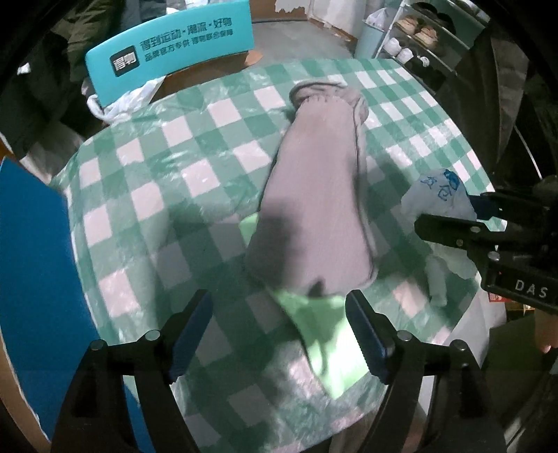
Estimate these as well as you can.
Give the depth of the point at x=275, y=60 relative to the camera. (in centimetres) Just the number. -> 79.0
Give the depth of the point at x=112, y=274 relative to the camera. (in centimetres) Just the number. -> 14.3
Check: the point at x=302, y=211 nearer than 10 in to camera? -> yep
